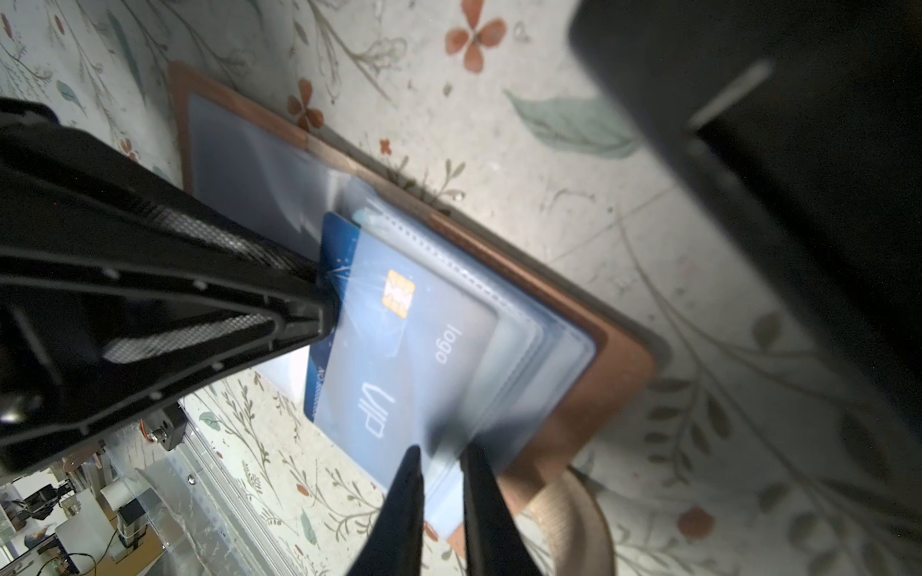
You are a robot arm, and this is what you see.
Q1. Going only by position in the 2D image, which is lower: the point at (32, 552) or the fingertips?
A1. the point at (32, 552)

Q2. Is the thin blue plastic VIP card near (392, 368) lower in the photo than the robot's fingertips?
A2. no

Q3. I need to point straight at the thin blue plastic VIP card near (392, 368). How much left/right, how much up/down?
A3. left 1.7cm and up 2.3cm

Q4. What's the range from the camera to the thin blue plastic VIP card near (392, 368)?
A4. 9.7cm

